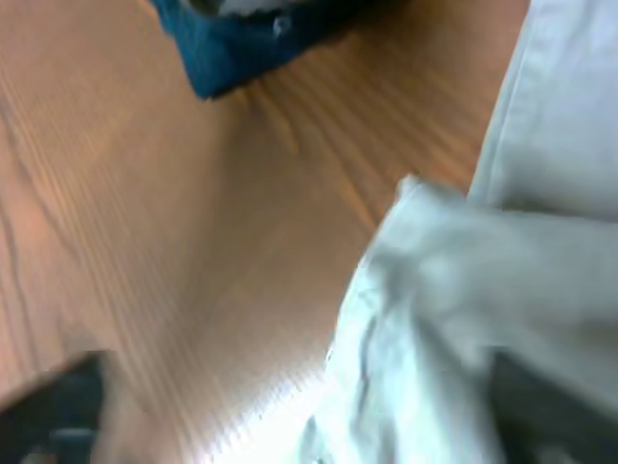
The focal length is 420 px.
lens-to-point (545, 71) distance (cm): 23
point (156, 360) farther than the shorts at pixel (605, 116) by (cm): 6
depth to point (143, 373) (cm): 27
